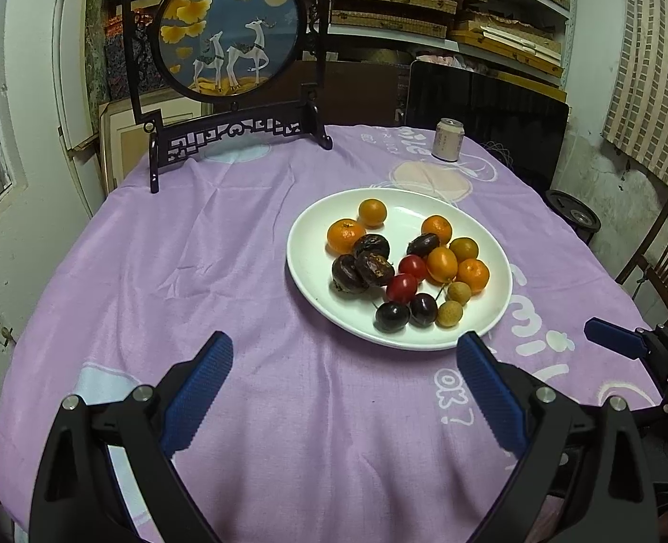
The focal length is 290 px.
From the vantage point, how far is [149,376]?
0.699 ft

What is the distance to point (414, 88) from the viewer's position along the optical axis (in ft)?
3.416

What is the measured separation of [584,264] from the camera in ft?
1.129

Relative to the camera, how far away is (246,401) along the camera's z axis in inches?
8.41

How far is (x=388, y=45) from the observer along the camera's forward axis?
103.8 cm

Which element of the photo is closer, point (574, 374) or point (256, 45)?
point (574, 374)

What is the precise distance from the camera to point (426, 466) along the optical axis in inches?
7.12

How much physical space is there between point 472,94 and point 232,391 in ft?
4.622

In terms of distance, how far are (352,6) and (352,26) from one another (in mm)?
107

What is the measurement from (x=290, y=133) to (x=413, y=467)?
65.4 centimetres

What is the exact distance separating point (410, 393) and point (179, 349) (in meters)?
0.211

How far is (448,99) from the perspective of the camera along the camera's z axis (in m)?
1.062

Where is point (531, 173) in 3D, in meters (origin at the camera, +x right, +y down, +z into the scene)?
(1.092, -0.525, 1.281)

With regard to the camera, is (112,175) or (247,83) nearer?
(247,83)

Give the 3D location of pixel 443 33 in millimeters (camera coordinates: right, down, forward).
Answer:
(491, -1068, 925)

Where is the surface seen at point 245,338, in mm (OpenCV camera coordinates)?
(-82, 63, 257)

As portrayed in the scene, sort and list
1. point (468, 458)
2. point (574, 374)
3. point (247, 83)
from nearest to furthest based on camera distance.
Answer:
point (468, 458) → point (574, 374) → point (247, 83)

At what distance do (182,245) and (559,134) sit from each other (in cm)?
179.4

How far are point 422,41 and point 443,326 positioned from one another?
1.322 meters

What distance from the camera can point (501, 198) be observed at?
0.474 m

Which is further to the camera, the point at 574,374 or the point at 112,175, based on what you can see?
the point at 112,175

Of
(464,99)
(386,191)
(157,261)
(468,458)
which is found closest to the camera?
(468,458)

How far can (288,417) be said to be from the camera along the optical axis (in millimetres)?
208
